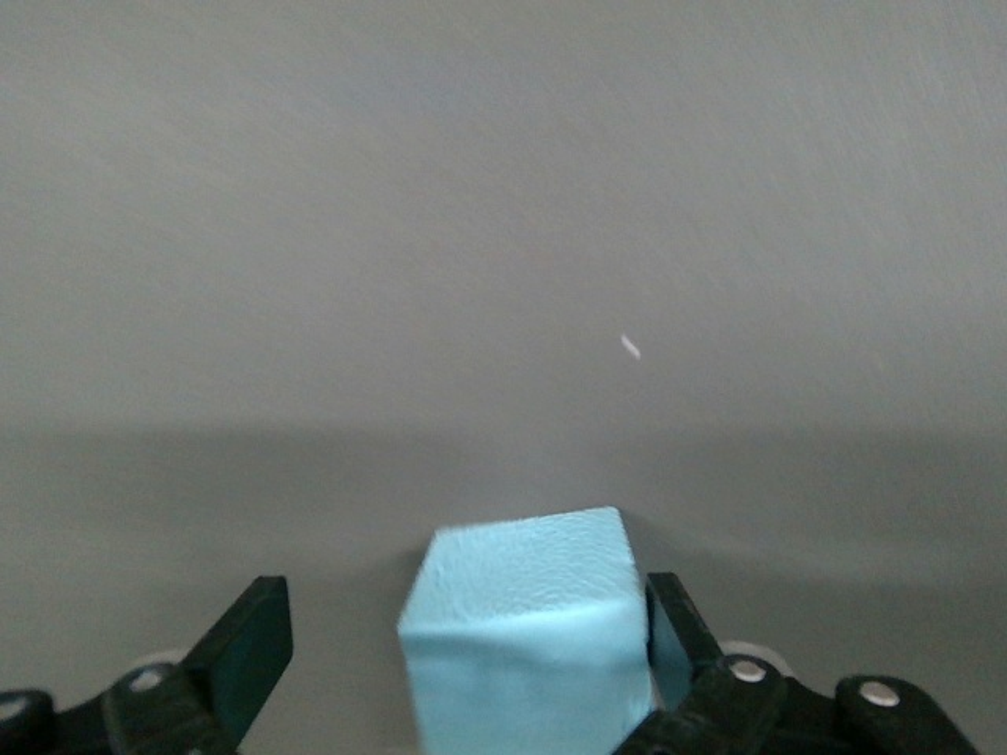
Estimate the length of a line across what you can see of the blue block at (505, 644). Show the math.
Physical size ≈ 5.7 cm
Endpoints: (407, 658), (645, 625)
Apparent size = √((645 - 407)² + (658 - 625)²) = 240 px
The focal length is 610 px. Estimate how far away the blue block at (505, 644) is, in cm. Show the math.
Distance from the camera = focal length × physical size / apparent size = 610 × 5.7 / 240 = 14.5 cm
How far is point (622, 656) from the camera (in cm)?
14.2
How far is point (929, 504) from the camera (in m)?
0.18
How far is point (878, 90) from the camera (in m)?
0.16
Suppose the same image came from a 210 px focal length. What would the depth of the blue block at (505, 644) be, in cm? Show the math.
Distance from the camera = focal length × physical size / apparent size = 210 × 5.7 / 240 = 5.0 cm
